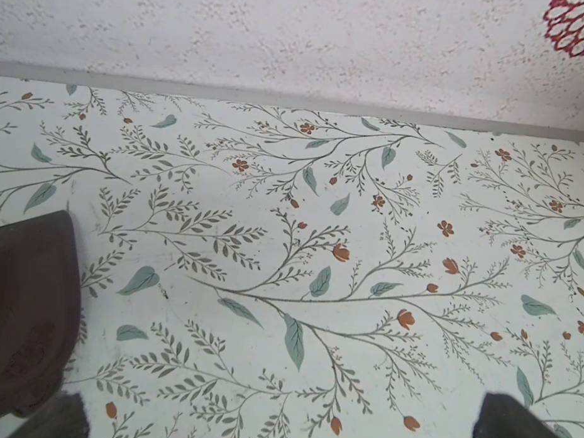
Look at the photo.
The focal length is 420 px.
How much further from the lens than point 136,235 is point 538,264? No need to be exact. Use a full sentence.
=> The range offset of point 538,264 beyond point 136,235 is 66 mm.
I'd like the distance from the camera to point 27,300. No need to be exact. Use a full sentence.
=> Along the camera's viewing axis, point 27,300 is 308 mm out.
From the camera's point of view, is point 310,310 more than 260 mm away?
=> yes
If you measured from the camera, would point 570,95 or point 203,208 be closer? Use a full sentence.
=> Of point 570,95 and point 203,208, the shallower in depth is point 203,208.
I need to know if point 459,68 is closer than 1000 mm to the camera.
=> yes
